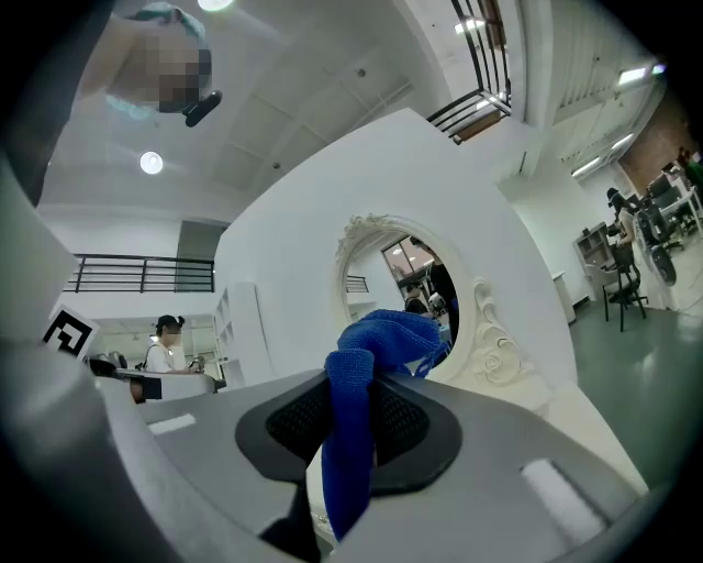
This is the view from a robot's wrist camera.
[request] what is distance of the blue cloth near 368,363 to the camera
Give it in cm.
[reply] Its depth is about 8.9cm.
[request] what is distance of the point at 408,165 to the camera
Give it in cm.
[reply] Its depth is about 56.8cm.
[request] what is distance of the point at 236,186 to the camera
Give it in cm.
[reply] Its depth is about 378.7cm.
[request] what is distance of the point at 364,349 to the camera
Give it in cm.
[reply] Its depth is about 9.7cm.
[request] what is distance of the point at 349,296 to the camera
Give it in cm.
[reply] Its depth is about 79.9cm.
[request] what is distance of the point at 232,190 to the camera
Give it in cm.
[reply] Its depth is about 381.3cm.
